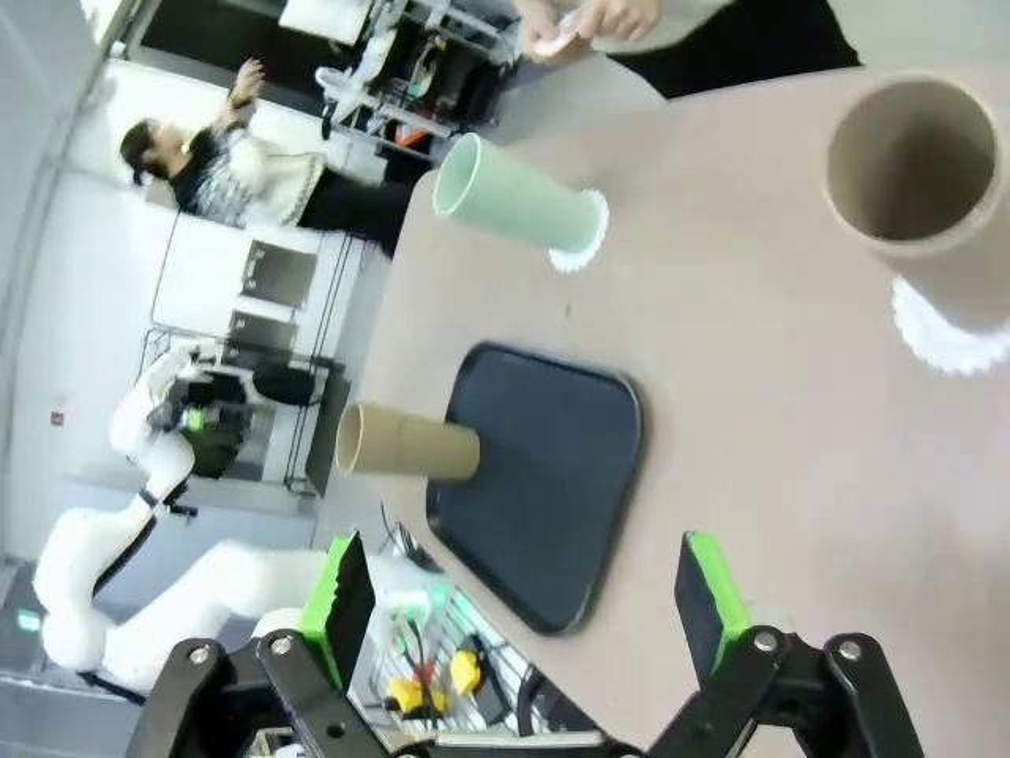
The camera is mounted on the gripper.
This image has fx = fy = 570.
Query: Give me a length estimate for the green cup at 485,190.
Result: ~172 millimetres.
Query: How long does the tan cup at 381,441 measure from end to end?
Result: ~168 millimetres.
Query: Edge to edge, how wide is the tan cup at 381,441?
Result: ~68 millimetres.
